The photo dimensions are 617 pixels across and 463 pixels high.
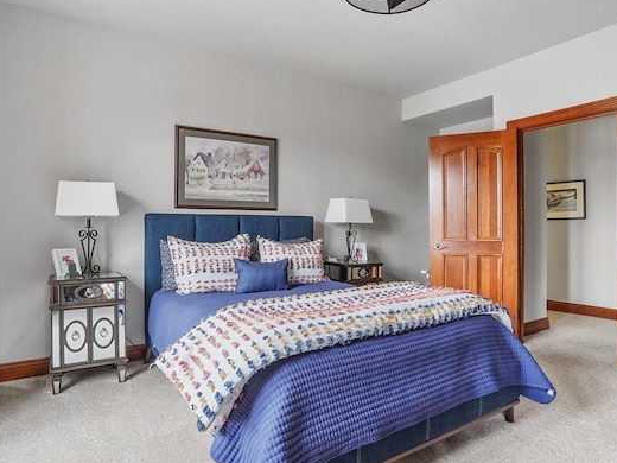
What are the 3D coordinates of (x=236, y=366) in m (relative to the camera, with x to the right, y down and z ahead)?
(-0.27, 0.50, 1.56)

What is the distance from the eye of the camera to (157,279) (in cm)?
338

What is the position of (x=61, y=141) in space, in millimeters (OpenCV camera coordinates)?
(-1849, -671, 3116)

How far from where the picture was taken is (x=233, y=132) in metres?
3.87

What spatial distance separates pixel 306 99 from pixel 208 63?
42.6 inches

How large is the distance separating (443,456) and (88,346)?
2.35m

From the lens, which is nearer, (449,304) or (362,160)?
(449,304)

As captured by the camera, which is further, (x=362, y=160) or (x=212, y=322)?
(x=362, y=160)

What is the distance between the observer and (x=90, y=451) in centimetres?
203

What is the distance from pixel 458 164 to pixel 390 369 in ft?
9.86

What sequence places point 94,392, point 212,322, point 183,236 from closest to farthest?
point 212,322
point 94,392
point 183,236

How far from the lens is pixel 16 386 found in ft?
9.35

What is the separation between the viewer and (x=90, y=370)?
10.3ft

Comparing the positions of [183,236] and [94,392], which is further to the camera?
[183,236]

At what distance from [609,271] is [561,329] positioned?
125cm

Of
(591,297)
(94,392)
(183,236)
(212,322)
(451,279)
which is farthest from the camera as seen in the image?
(591,297)

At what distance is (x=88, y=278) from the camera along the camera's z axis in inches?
113

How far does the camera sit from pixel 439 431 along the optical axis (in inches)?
77.2

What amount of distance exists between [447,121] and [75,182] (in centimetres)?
422

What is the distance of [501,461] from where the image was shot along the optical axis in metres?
1.95

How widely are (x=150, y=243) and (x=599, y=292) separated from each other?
5274mm

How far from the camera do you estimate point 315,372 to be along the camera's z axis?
1601 mm

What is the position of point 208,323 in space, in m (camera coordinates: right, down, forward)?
(-0.47, 0.43, 1.96)
